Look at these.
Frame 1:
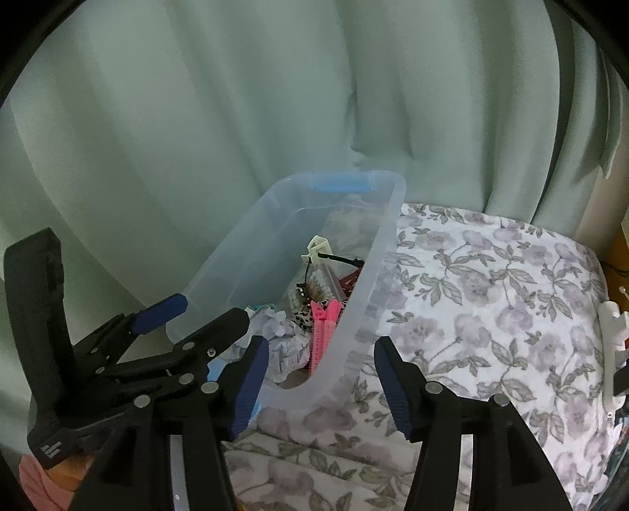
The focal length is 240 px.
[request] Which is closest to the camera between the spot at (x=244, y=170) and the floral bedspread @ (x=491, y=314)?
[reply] The floral bedspread @ (x=491, y=314), it seems.
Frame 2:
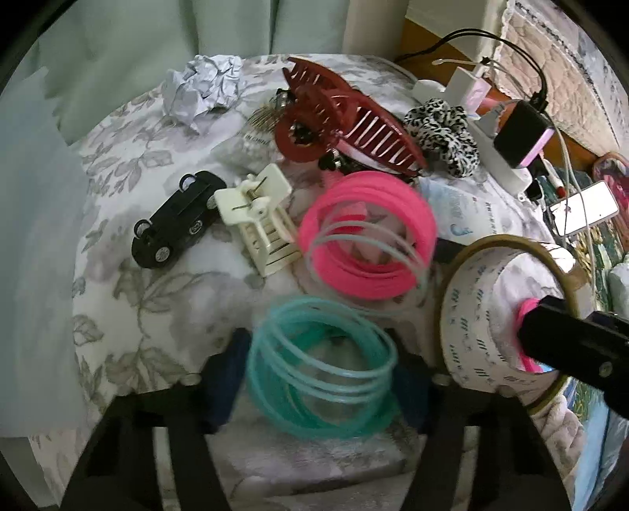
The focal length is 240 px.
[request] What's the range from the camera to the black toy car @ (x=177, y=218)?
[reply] Its depth is about 12.7 cm.
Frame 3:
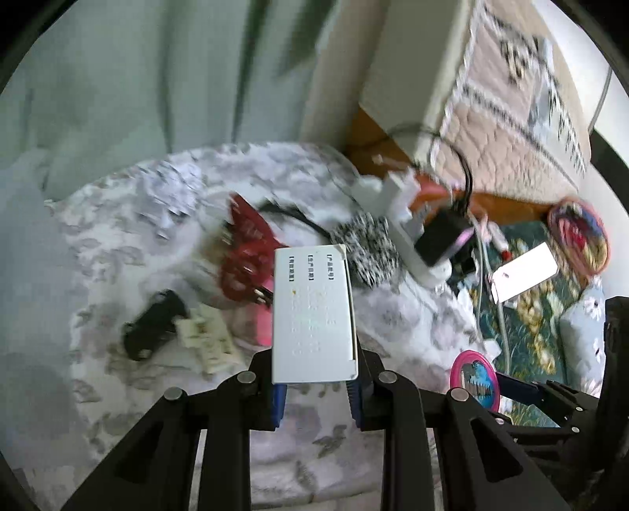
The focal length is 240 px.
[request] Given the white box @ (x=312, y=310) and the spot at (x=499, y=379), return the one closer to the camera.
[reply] That would be the white box @ (x=312, y=310).
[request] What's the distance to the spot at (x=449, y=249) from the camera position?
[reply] It's 22.9 cm away.
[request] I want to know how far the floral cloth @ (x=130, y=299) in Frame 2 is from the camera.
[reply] Around 12.8 cm.
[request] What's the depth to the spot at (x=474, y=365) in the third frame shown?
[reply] Maybe 15.8 cm.
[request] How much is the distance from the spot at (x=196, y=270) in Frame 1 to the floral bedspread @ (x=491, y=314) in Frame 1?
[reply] It comes to 45.8 cm.
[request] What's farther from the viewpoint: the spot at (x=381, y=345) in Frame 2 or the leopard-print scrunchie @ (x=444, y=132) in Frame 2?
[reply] Looks like the leopard-print scrunchie @ (x=444, y=132) in Frame 2.
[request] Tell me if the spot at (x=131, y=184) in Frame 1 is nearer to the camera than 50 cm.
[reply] Yes
